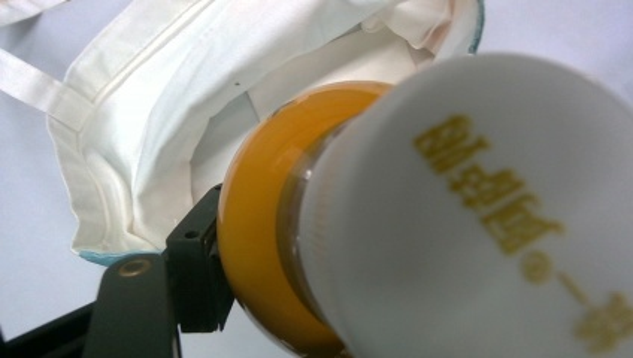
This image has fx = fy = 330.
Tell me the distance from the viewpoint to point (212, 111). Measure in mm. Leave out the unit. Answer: 255
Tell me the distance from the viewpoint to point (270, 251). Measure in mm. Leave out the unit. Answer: 79
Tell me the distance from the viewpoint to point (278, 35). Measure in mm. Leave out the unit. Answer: 207
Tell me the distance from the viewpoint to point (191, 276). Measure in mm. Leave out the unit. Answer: 84
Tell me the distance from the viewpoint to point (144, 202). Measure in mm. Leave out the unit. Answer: 217
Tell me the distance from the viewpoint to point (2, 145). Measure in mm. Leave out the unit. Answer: 274
